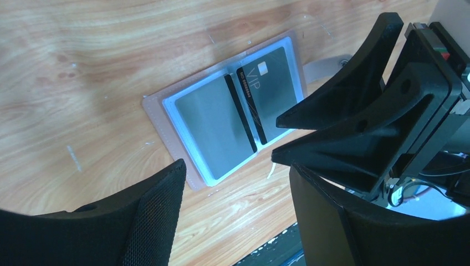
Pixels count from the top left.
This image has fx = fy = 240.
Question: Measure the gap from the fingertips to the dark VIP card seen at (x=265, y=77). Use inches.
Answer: About 4.4 inches

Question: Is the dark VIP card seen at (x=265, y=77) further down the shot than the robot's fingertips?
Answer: No

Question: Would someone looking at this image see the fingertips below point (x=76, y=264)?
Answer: No

